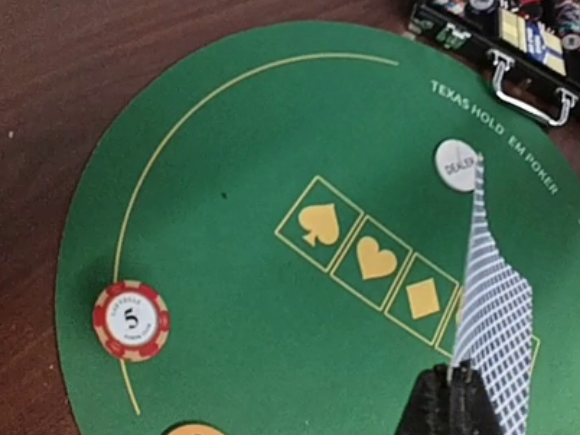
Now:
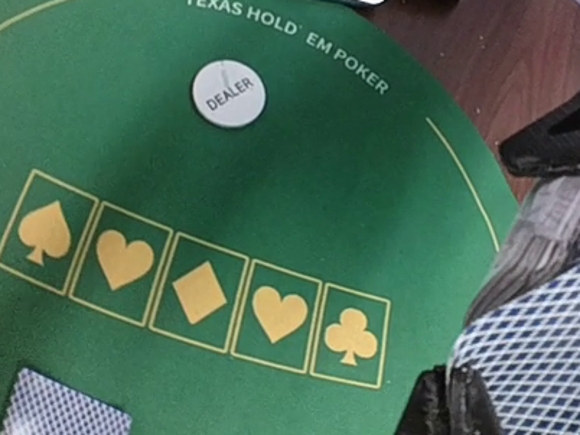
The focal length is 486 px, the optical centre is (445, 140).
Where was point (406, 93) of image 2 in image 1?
[568, 198]
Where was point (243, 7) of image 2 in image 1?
[469, 104]
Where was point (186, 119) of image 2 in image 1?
[429, 174]
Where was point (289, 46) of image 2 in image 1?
[497, 142]
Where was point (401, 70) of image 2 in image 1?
[566, 179]
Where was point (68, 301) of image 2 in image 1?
[328, 277]
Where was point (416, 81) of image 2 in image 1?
[575, 191]
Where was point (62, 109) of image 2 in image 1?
[342, 138]
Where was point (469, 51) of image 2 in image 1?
out of view
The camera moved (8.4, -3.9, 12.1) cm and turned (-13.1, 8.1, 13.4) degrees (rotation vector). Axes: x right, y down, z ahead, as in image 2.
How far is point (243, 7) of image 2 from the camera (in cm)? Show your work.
In image 1: (469, 104)
Lens distortion: too large to triangulate
Depth by eye ≈ 31.8 cm
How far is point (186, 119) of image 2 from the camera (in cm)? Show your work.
In image 1: (429, 174)
Lens distortion: too large to triangulate
Depth by eye ≈ 26.2 cm
